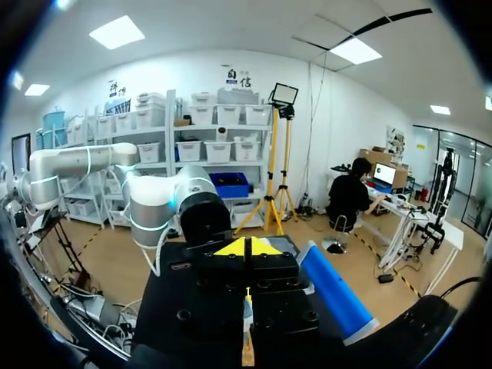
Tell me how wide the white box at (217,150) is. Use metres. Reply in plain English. For the white box at (217,150), the width is 0.249 metres.
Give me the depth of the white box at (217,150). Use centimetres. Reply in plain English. In camera coordinates, the white box at (217,150) has a depth of 167.9 centimetres.
